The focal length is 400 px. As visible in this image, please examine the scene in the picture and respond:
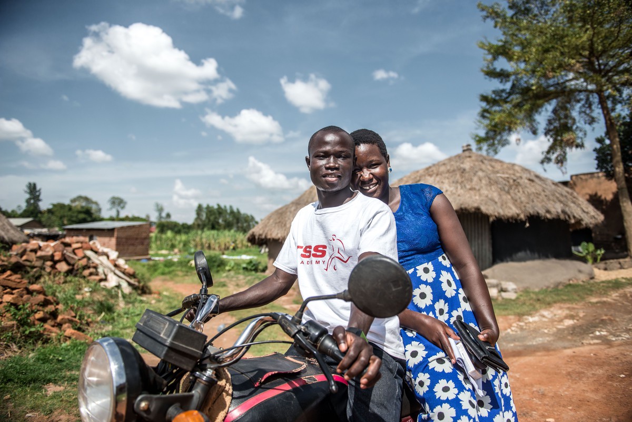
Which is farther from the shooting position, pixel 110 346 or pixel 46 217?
pixel 46 217

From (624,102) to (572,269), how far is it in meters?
6.33

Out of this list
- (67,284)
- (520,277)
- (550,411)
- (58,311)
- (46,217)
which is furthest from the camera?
(46,217)

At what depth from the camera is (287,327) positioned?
1.21m

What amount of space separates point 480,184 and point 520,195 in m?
1.37

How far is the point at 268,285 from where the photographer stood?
2.02 meters

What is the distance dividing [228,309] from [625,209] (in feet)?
52.8

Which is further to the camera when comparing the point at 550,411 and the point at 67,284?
the point at 67,284

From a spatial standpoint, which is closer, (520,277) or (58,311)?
(58,311)

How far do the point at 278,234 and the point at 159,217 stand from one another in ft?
218

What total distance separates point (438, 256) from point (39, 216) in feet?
209

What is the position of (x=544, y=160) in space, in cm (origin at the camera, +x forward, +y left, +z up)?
(1595, -924, 204)

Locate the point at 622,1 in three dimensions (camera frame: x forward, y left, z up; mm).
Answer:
(11312, -8781, 5984)

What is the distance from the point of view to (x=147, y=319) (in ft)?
3.94

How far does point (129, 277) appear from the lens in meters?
10.8

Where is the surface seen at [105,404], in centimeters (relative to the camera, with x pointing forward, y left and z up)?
(106, 57, -52)

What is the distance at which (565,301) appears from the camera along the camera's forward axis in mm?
9367

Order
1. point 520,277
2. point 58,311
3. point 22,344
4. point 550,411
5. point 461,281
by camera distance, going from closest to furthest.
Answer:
point 461,281 < point 550,411 < point 22,344 < point 58,311 < point 520,277

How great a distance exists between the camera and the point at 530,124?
48.8ft

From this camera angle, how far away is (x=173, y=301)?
10945mm

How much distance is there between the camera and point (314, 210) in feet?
6.49

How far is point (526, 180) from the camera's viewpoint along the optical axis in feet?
42.7

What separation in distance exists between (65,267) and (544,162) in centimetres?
1683
